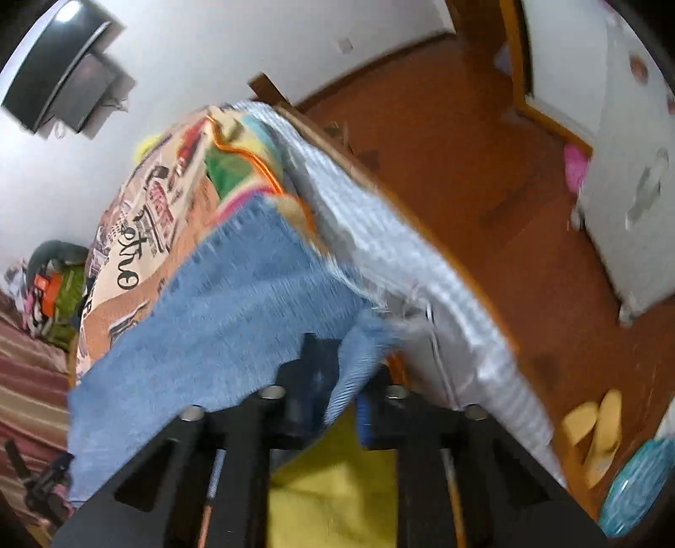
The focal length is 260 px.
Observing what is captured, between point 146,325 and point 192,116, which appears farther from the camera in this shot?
point 192,116

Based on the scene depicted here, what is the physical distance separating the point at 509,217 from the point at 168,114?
1.63 metres

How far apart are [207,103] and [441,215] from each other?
4.347 ft

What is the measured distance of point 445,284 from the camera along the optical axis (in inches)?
10.30

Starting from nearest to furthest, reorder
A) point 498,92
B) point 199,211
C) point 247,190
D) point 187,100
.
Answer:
point 247,190 → point 199,211 → point 498,92 → point 187,100

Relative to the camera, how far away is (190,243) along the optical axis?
286mm

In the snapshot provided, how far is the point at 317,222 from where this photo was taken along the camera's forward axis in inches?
12.91

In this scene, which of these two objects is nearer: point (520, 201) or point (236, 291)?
point (236, 291)

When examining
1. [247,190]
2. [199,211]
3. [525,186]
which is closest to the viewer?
[247,190]

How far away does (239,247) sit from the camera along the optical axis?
0.564 ft

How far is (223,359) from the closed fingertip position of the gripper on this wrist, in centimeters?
6.1

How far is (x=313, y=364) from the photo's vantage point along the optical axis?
9.6 cm

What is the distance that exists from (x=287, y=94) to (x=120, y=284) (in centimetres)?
141.6

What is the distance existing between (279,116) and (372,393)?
0.66 metres

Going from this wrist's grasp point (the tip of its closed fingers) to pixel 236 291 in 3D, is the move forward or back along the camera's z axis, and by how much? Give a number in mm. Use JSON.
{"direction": "forward", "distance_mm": 27}

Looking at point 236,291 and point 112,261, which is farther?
point 112,261

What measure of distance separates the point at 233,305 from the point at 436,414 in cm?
12.4

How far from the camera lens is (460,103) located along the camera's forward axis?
0.85 meters

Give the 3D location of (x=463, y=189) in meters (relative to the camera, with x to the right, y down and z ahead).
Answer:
(0.423, -0.284, 0.714)

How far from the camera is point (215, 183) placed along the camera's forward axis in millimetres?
290

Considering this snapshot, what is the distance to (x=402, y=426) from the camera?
0.06 metres

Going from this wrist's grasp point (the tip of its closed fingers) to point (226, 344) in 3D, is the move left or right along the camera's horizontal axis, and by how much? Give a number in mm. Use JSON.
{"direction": "left", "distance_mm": 60}

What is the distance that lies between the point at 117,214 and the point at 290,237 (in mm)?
751

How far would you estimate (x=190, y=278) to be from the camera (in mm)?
175

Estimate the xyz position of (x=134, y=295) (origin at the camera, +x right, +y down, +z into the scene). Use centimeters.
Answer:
(-33.3, 2.7, 35.5)

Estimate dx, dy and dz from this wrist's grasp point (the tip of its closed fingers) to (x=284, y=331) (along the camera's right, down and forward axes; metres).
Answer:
(-0.024, -0.010, 0.003)

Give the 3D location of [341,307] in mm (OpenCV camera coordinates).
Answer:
(6, 14, 133)
